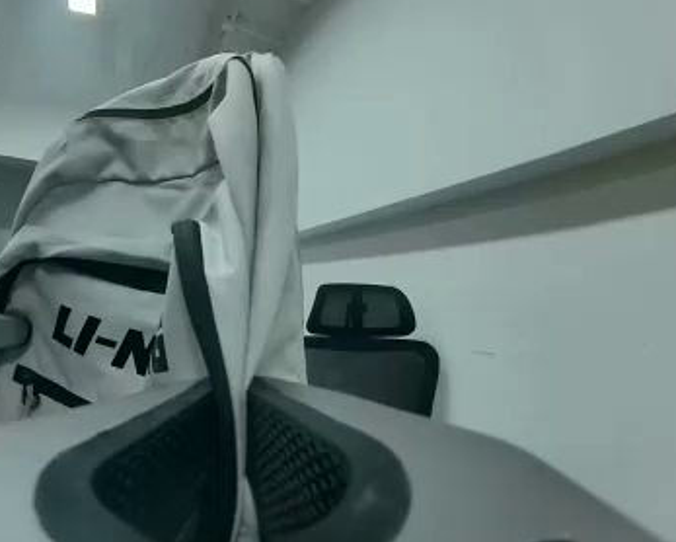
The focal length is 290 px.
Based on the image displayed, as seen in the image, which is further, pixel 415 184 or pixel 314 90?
pixel 314 90

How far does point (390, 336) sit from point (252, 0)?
2.08m

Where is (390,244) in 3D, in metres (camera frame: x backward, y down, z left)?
(-1.240, -0.103, -0.214)

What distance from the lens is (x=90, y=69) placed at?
1.62 m

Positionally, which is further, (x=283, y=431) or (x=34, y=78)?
(x=34, y=78)

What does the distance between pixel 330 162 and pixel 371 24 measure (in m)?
0.69

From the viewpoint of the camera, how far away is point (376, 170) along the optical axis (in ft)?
3.67

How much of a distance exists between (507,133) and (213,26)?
216.4 cm

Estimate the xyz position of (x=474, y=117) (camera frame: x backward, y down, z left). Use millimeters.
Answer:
(-811, -423, -423)

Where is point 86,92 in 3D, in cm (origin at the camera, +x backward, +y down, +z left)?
(-182.5, -173.3, 236.5)

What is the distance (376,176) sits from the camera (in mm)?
1117

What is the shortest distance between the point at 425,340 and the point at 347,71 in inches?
47.70

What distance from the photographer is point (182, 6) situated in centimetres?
137.1

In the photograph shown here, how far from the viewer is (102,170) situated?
145 millimetres

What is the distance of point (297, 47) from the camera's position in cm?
162.6

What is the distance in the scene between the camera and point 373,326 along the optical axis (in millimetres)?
993

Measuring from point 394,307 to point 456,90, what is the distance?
706mm

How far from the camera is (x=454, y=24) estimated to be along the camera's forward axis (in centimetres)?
81.3

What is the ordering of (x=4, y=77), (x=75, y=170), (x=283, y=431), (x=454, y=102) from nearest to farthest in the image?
(x=283, y=431) < (x=75, y=170) < (x=454, y=102) < (x=4, y=77)

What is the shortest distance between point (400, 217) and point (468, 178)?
394 millimetres

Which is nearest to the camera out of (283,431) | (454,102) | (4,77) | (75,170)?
(283,431)

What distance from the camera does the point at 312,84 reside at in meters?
1.48
